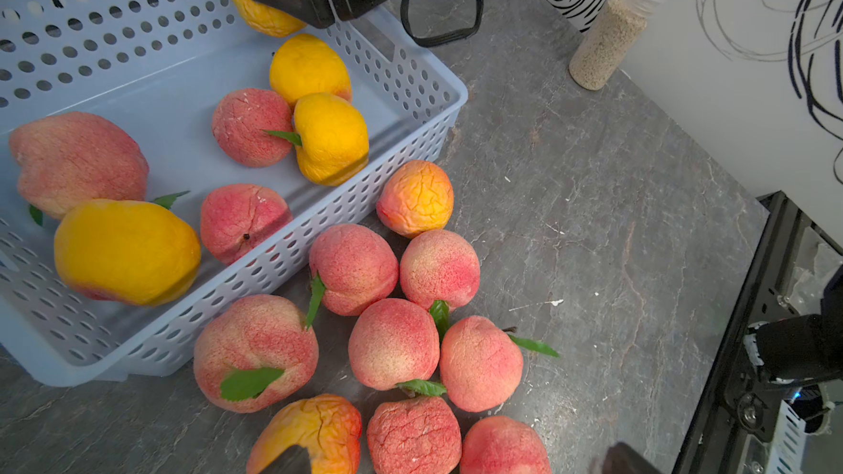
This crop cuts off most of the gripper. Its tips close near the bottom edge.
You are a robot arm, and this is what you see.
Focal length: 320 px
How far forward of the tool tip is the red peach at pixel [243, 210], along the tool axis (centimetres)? About 16.9 cm
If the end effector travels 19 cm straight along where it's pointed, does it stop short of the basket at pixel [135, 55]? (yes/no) Yes
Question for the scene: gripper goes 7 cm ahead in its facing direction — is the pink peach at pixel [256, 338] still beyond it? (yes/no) Yes
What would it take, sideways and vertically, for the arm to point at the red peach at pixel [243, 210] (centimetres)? 15.6 cm left, 2.2 cm up
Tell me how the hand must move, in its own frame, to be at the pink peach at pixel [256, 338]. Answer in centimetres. 12.5 cm left, 3.6 cm down, 10.1 cm forward
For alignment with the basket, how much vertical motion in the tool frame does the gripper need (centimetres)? 12.4 cm up
